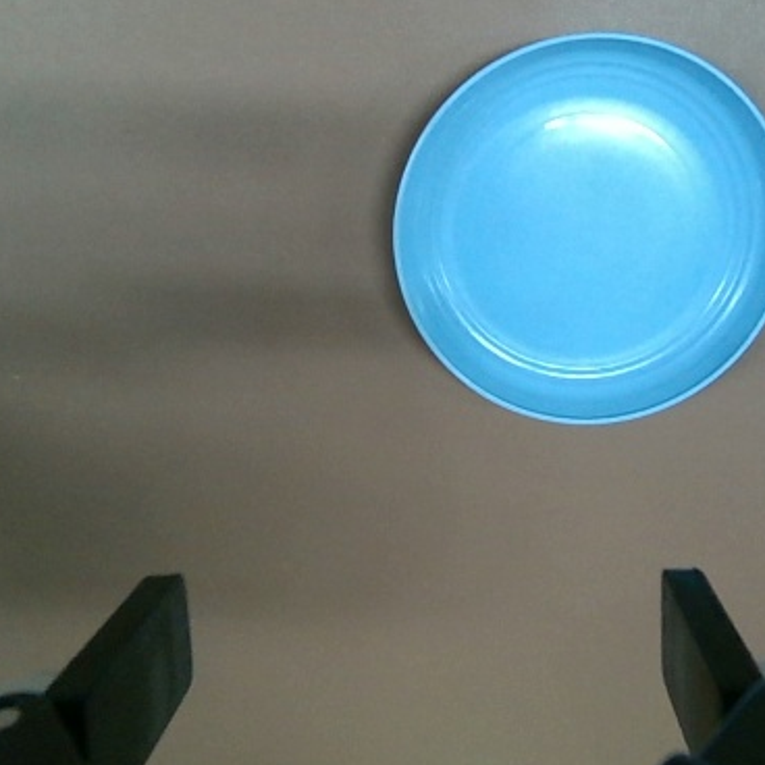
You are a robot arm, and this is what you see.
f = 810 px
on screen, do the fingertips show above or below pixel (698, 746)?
above
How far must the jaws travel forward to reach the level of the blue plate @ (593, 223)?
~10.2 in
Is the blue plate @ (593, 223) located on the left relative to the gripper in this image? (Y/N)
N
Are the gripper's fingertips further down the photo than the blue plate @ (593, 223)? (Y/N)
Y
